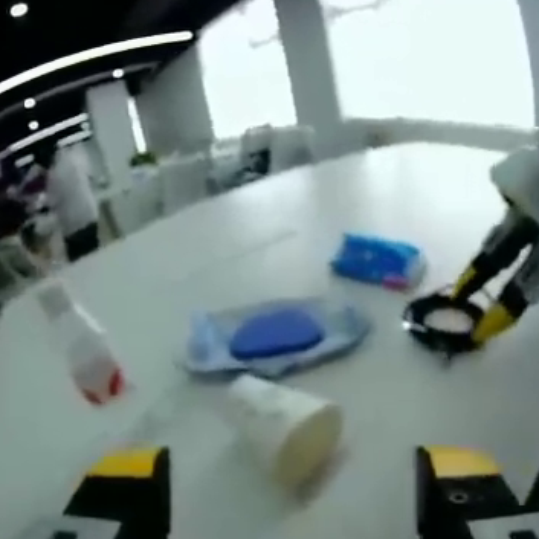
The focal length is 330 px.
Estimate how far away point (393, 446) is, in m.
0.243
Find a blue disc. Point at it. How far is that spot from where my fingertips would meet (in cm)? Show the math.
Where the fingertips would meet: pixel (282, 440), depth ≈ 12.4 cm
Blue disc: pixel (286, 330), depth ≈ 37.9 cm
Forward = object depth − fingertip depth = 37.9 − 12.4 = 25.5 cm
Right of the fingertips ≈ -0.1 cm
Down from the fingertips ≈ -3.3 cm
Total distance = √(forward² + right² + down²) = √(25.5² + (-0.1)² + (-3.3)²) = 25.7 cm
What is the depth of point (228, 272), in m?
0.571
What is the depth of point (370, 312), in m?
0.402
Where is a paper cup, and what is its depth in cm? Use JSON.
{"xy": [293, 428], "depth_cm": 20.6}
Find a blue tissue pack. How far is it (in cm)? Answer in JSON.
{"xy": [371, 260], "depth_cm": 48.0}
